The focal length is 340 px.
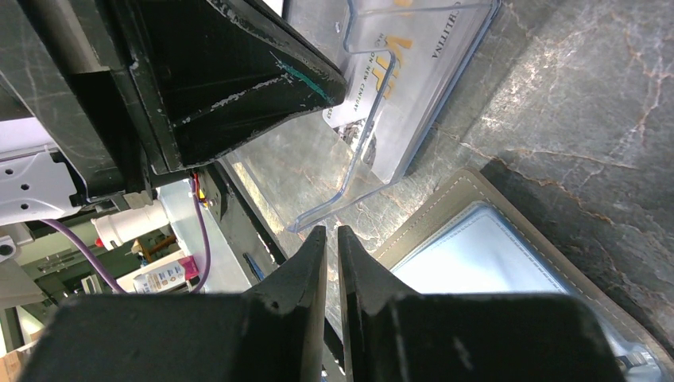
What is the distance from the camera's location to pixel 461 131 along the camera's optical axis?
133 millimetres

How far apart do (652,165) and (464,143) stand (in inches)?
2.20

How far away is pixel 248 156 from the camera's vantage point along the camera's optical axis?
32.1 cm

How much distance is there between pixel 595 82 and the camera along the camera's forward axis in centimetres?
9.4

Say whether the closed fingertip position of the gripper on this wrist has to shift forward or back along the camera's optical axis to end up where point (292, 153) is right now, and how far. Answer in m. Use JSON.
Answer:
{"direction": "forward", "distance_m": 0.099}

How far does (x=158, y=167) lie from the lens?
0.405 ft

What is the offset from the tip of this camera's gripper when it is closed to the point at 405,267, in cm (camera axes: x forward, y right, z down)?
(0.7, 3.3, 1.7)

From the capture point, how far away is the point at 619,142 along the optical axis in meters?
0.094

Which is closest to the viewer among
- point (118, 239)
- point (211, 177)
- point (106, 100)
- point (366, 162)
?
point (106, 100)

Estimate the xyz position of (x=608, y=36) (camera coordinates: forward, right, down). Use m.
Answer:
(0.089, 0.071, -0.041)

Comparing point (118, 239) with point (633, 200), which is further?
point (118, 239)

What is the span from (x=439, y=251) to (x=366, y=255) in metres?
0.045

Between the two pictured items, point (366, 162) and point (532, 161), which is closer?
point (532, 161)

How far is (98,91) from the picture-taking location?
92 mm

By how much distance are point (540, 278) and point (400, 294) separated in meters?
0.065

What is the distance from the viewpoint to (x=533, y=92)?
10.7 cm

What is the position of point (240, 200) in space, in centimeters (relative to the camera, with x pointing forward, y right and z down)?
(38.9, -10.8, 0.9)

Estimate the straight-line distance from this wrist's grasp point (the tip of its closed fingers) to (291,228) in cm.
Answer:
14.7

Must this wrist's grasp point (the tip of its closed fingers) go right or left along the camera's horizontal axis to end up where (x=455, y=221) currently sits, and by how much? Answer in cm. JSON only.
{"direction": "right", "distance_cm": 4.5}

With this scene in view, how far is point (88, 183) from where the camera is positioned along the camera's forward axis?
103mm

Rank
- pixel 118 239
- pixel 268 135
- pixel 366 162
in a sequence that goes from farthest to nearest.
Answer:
pixel 118 239, pixel 268 135, pixel 366 162

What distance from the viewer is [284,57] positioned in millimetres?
126

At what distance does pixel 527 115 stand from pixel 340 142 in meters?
0.105

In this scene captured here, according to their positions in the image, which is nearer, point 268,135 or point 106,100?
point 106,100

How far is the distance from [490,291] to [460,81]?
0.079 meters

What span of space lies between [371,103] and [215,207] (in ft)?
1.114

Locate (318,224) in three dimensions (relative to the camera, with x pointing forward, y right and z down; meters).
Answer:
(0.252, -0.013, 0.023)
